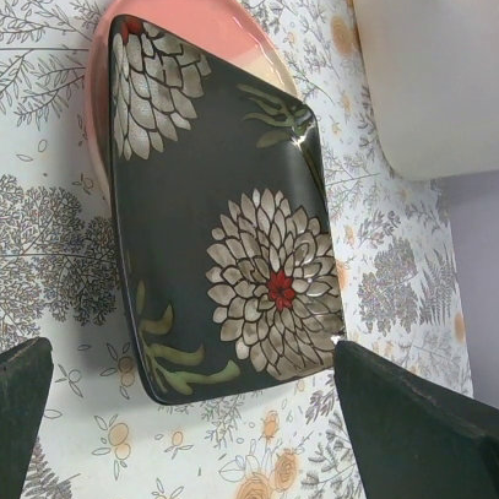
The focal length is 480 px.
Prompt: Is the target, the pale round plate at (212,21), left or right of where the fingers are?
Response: Right.

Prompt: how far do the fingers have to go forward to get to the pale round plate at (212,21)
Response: 10.4 in.

